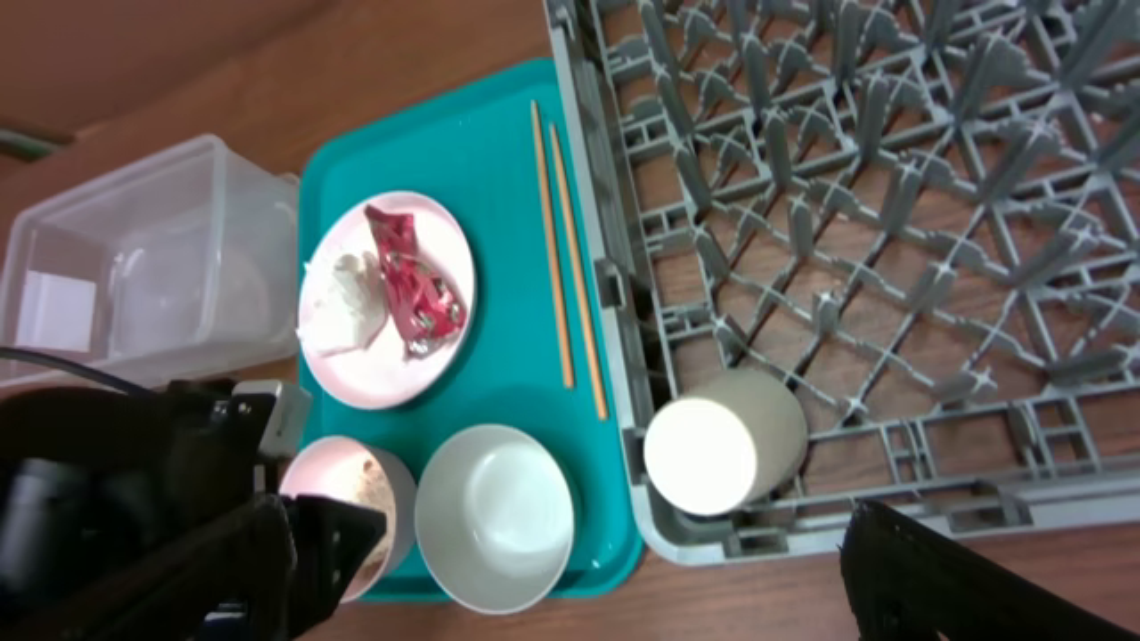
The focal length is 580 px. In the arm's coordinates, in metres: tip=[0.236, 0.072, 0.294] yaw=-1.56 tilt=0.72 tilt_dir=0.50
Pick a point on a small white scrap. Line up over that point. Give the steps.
Small white scrap: at (342, 326)
Going straight down, the gripper lands at: (722, 466)
Error right in the image ≈ -0.319 m
Error up in the image ≈ 0.100 m
Image right, in the arm's axes = (cos(yaw), sin(yaw)) = (cos(-1.56), sin(-1.56)) = (0.011, -1.000)
Image up, in the arm's axes = (-sin(yaw), cos(yaw)) = (1.000, 0.011)
Move = error right · image right + error up · image up = -0.319 · (0.011, -1.000) + 0.100 · (1.000, 0.011) = (0.096, 0.320) m
New position = tip + move = (0.236, 0.072) + (0.096, 0.320) = (0.332, 0.392) m
Distance to move = √(0.096² + 0.320²) = 0.334 m
Lined up already (within 0.02 m)? 0.334 ≥ 0.02, so no
